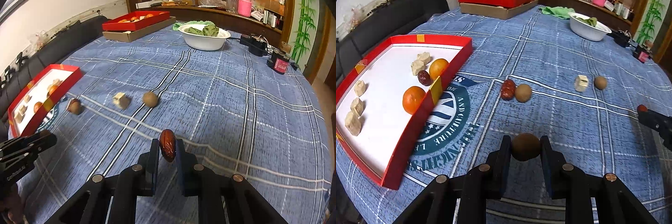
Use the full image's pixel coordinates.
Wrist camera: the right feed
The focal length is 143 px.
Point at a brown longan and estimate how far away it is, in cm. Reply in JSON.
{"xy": [525, 150], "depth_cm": 10.6}
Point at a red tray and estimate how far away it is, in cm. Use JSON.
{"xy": [422, 119], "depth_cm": 13.4}
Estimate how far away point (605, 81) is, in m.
0.213
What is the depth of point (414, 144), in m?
0.123
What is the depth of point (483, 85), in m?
0.187
